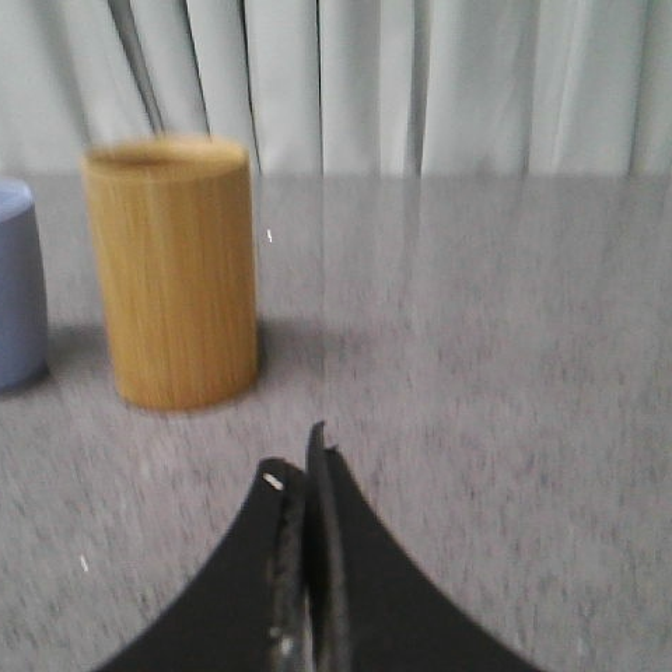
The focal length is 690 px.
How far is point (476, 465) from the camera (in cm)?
31.4
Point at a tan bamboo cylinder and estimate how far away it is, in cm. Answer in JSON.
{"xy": [168, 196], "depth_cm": 30.3}
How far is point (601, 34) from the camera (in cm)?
66.9
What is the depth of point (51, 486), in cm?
31.2
